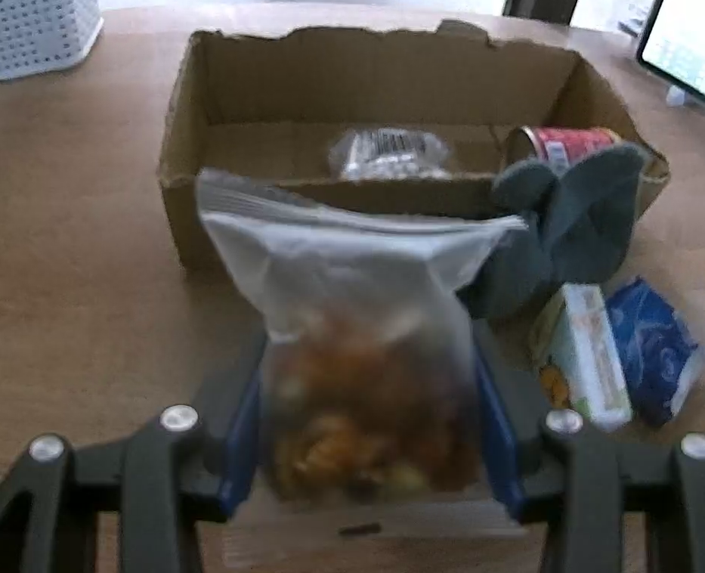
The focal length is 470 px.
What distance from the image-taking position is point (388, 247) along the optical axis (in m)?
0.088

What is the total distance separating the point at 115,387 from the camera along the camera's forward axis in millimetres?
181

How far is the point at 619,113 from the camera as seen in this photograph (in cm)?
23.2

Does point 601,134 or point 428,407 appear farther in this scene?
point 601,134

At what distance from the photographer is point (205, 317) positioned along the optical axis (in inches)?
8.07

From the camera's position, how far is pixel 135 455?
70mm

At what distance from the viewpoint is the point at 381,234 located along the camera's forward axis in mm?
91

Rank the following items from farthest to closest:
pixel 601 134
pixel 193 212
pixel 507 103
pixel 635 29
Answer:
pixel 635 29 > pixel 507 103 > pixel 601 134 > pixel 193 212

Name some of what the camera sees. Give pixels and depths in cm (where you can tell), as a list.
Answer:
- small clear packet (391, 153)
- grey glove (560, 227): 18.1 cm
- white perforated basket (36, 13): 25.4 cm
- red can (572, 145): 21.3 cm
- blue packet (655, 349): 19.5 cm
- cardboard box (251, 69): 24.1 cm

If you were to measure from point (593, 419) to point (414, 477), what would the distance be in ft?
0.309

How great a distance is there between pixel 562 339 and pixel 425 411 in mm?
106

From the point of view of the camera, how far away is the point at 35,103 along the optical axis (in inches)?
10.95

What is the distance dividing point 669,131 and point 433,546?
15.58 inches

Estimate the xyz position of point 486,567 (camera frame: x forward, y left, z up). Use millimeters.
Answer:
(155, -51, -114)

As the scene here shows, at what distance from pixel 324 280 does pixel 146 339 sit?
140mm

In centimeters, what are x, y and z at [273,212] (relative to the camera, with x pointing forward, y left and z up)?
(9.8, 1.7, 1.6)

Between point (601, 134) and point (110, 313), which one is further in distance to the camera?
point (601, 134)

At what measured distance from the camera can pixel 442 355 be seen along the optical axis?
0.312ft
